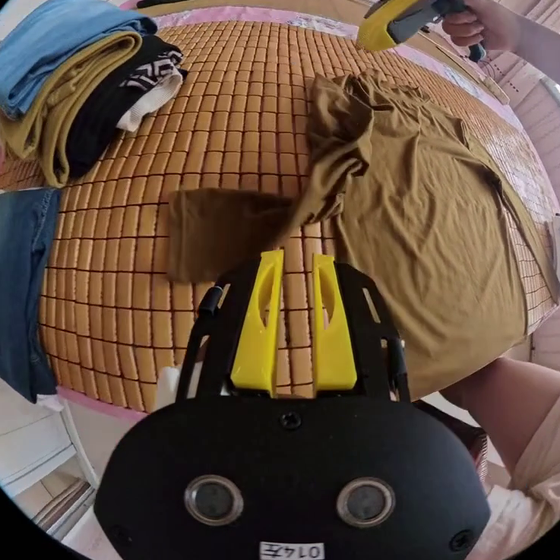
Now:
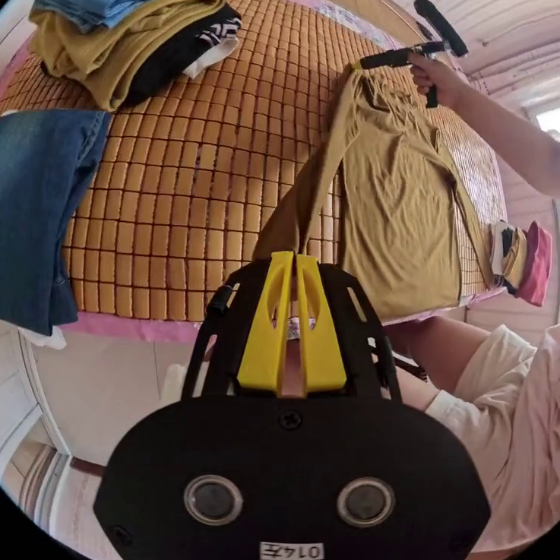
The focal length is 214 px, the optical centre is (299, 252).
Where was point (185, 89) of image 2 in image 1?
[133, 144]
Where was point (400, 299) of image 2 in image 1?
[444, 365]
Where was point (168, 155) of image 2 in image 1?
[114, 225]
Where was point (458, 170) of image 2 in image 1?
[498, 165]
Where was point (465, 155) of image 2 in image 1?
[500, 146]
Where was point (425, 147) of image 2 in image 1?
[451, 144]
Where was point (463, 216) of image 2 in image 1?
[516, 222]
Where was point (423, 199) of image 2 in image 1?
[463, 213]
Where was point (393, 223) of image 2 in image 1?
[425, 257]
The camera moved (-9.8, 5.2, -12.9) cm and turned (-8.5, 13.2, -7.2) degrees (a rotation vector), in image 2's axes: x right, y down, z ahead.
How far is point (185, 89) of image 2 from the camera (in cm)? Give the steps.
In image 1: (133, 144)
Lens distortion: too large to triangulate
Depth ≈ 30.6 cm
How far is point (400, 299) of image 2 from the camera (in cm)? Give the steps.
In image 1: (444, 365)
Lens distortion: too large to triangulate
Depth ≈ 49.0 cm
